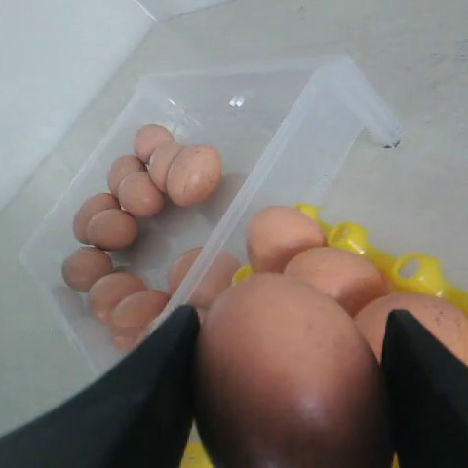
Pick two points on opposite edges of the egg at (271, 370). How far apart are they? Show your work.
Actual span: about 4.0 cm
Edge pixels: (193, 370), (379, 370)
Span in pixels = 379 - 193 = 186 px
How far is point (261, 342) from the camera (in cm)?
9.5
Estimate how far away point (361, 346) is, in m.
0.10
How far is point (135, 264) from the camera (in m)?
0.46
